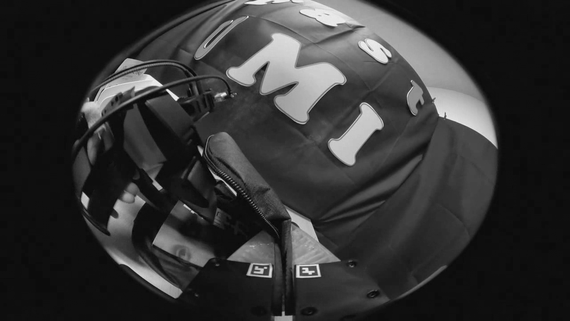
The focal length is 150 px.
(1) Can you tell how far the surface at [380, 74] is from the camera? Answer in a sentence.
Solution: Seen from the camera, the surface at [380, 74] lies at a depth of 43 centimetres.
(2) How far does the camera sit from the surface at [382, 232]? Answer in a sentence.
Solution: From the look of it, the surface at [382, 232] is 57 centimetres from the camera.
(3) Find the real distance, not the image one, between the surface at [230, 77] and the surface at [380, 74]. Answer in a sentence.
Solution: The surface at [230, 77] and the surface at [380, 74] are 68 centimetres apart.
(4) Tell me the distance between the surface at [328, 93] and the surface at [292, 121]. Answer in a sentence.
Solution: The distance separating the surface at [328, 93] and the surface at [292, 121] is roughly 19 centimetres.
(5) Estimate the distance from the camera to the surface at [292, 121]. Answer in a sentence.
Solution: The estimated depth of the surface at [292, 121] from the camera is 51 centimetres.
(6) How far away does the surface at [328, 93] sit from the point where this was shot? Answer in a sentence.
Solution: From where the picture was taken, the surface at [328, 93] is about 47 centimetres away.
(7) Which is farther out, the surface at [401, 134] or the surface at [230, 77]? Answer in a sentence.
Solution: Measured from the camera, the farther of the surface at [401, 134] and the surface at [230, 77] is the surface at [401, 134].
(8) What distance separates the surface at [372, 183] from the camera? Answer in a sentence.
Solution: The surface at [372, 183] has a depth from the camera of 63 centimetres.
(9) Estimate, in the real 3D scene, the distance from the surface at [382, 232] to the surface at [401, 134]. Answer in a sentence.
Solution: The real-world distance between the surface at [382, 232] and the surface at [401, 134] is approximately 61 centimetres.
